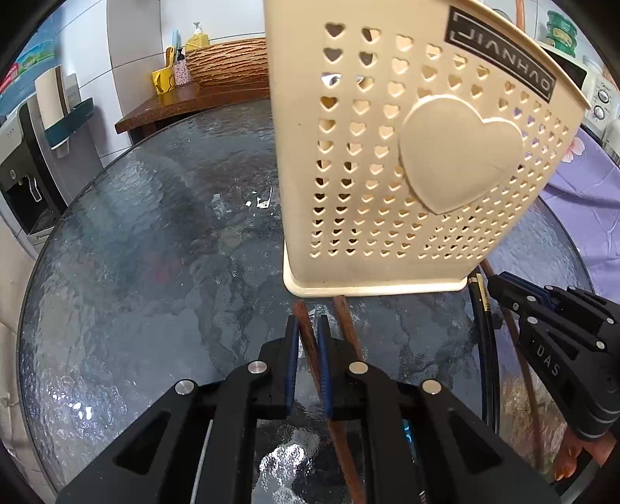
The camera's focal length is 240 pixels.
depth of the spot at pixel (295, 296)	145mm
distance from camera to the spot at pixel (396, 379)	115mm
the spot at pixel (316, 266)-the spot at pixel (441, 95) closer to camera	the spot at pixel (441, 95)
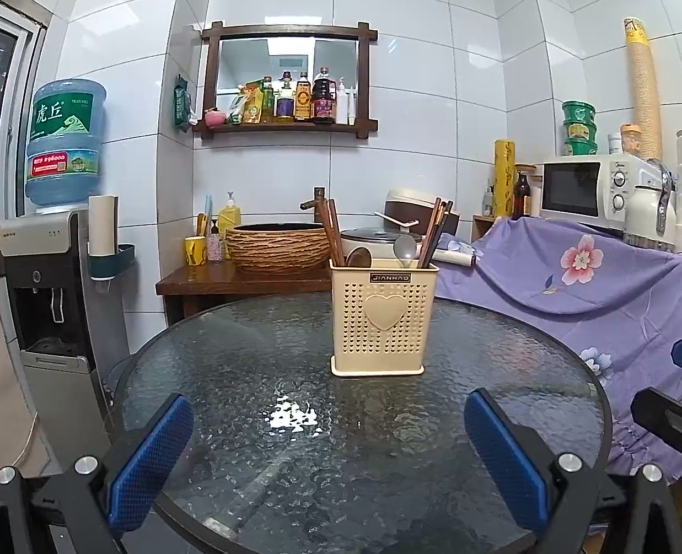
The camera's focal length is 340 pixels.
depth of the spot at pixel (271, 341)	583mm
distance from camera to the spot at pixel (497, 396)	409mm
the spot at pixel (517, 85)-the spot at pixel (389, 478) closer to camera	the spot at pixel (389, 478)
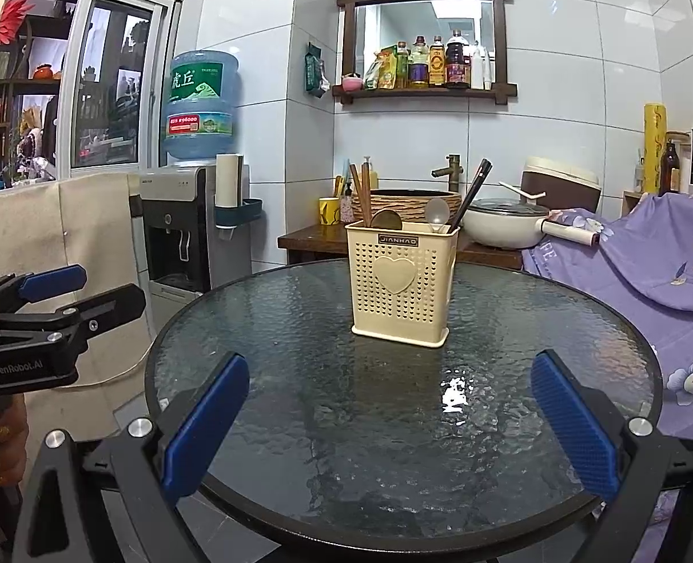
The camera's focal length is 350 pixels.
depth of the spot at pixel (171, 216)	1085mm
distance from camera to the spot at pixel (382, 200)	1062mm
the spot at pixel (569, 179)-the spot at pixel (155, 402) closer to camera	the spot at pixel (155, 402)
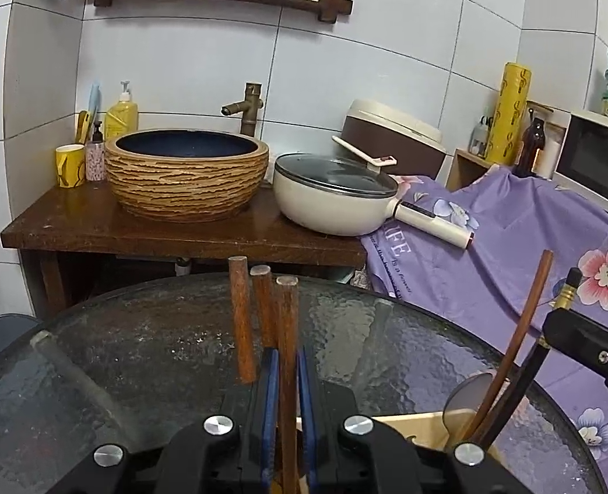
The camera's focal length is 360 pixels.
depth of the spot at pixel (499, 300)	685mm
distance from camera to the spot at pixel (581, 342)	117mm
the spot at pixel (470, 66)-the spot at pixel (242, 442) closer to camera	the spot at pixel (242, 442)
